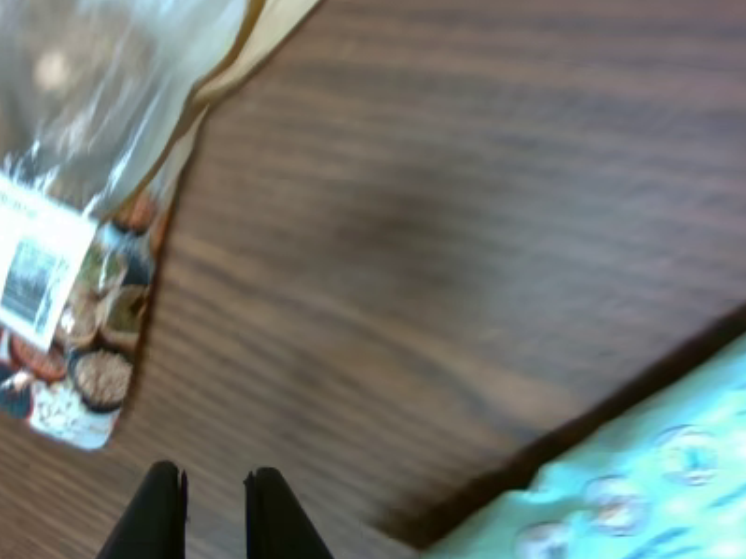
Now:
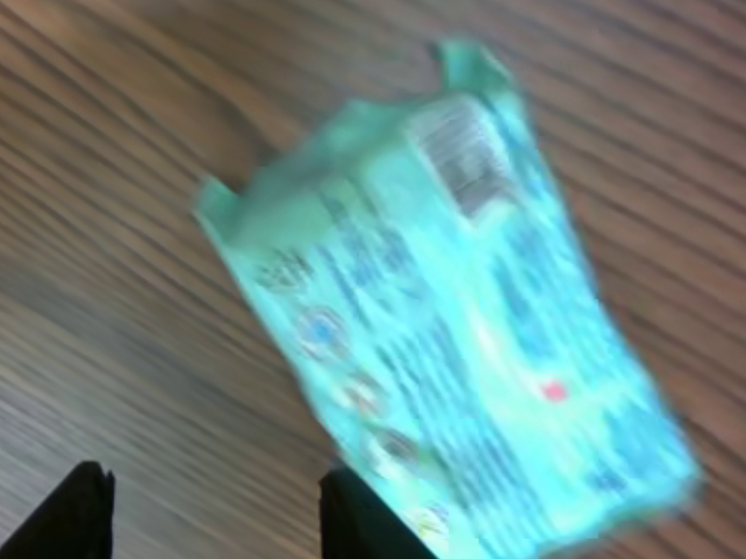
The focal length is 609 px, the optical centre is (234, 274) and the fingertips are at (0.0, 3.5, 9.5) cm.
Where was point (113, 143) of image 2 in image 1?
[325, 410]
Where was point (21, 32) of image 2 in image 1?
[237, 327]
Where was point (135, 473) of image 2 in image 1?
out of view
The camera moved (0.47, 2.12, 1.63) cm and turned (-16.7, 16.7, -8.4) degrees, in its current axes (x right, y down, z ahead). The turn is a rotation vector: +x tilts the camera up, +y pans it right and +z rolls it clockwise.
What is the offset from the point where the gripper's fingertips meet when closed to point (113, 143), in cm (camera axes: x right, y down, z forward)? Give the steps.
In image 1: (325, 410)
Lens distortion: small
Without the rotation = (325, 410) rotated by (16.7, -16.7, 8.4) degrees = (138, 228)
Parallax in y = 228 − 143 = 85 px
Pixels from centre = 228 − 274 = -46 px
Depth = (focal length × move down − pixels from centre × move ahead) / parallax = (609 × 2.12 − (-46) × 1.63) / 85 = (1291.08 − (-74.98)) / 85 = 1366.06 / 85 = 16.1 cm
Right of the camera = (x − centre x) × depth / focal length = (113 − 234) × 16.1 / 609 = -3.2 cm
Down from the camera = (y − centre y) × depth / focal length = (143 − 274) × 16.1 / 609 = -3.5 cm
Offset = (right, down, depth) − fingertips = (-3.2, -3.5, 16.1) − (0.0, 3.5, 9.5) = (-3.2, -7.0, 6.6) cm
Would closing now pinch that exact spot? no
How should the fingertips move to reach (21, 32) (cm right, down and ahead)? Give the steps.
In image 1: (237, 327)
Lens distortion: small
Without the rotation = (237, 327) rotated by (16.7, -16.7, 8.4) degrees = (58, 131)
Parallax in y = 131 − 32 = 99 px
Pixels from centre = 131 − 274 = -143 px
Depth = (focal length × move down − pixels from centre × move ahead) / parallax = (609 × 2.12 − (-143) × 1.63) / 99 = (1291.08 − (-233.09)) / 99 = 1524.17 / 99 = 15.4 cm
Right of the camera = (x − centre x) × depth / focal length = (21 − 234) × 15.4 / 609 = -5.4 cm
Down from the camera = (y − centre y) × depth / focal length = (32 − 274) × 15.4 / 609 = -6.1 cm
Offset = (right, down, depth) − fingertips = (-5.4, -6.1, 15.4) − (0.0, 3.5, 9.5) = (-5.4, -9.6, 5.9) cm
Would closing now pinch that exact spot? no
